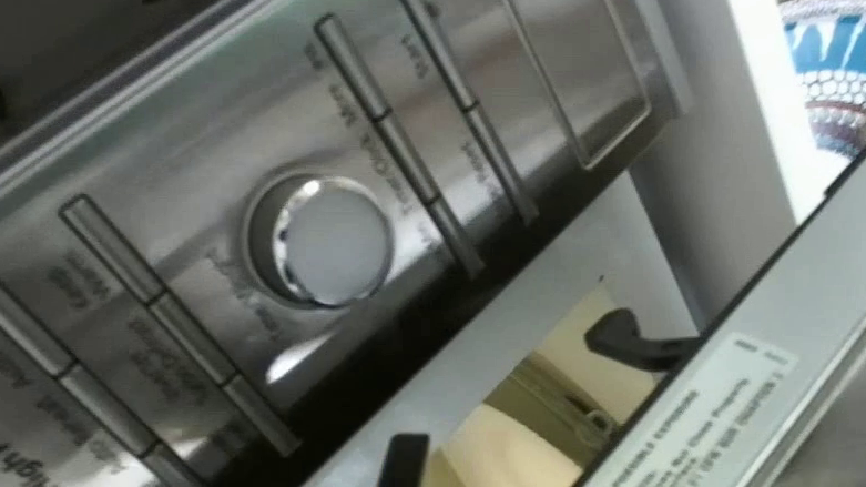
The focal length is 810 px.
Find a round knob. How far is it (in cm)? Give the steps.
Location: (318, 239)
Opposite edges: (245, 238), (392, 244)
Size in pixels = sqrt((392 - 245)^2 + (244 - 238)^2) = 147 px
Physical size: about 3.0 cm
Depth = focal length * physical size / size in pixels = 810 * 3.0 / 147 = 16.5 cm
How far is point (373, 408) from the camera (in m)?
0.192
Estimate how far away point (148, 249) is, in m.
0.155
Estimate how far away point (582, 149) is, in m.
0.215
